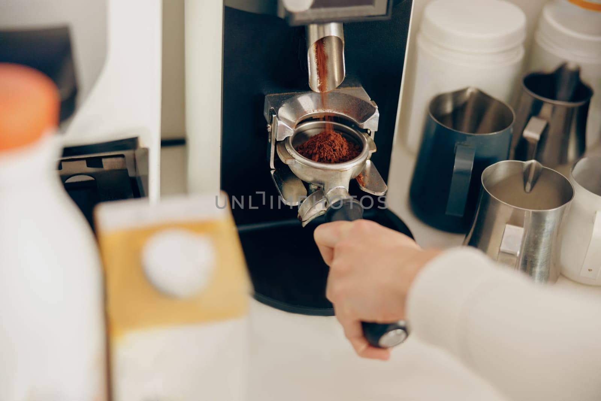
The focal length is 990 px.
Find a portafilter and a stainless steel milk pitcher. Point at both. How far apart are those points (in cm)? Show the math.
Portafilter: at (328, 175), depth ≈ 75.5 cm
Stainless steel milk pitcher: at (521, 216), depth ≈ 78.3 cm
Gap in the image plane ≈ 15.7 cm
Depth gap = 78.3 − 75.5 = 2.8 cm
Total distance = √(gap in the image plane² + depth gap²) = √(15.7² + 2.8²) = 15.9 cm
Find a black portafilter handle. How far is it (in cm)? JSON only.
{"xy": [369, 329], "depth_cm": 64.2}
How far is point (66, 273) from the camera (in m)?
0.475
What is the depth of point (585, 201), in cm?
82.5
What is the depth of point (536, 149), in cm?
94.7
